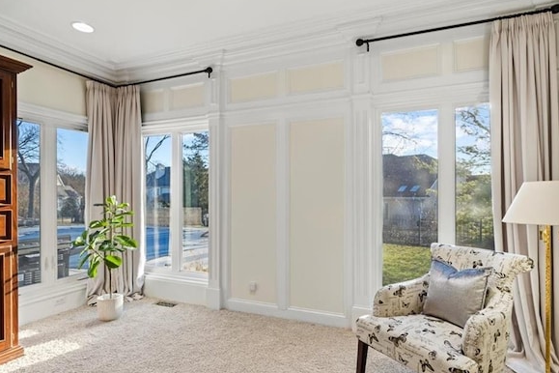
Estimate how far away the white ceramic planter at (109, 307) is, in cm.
366.4
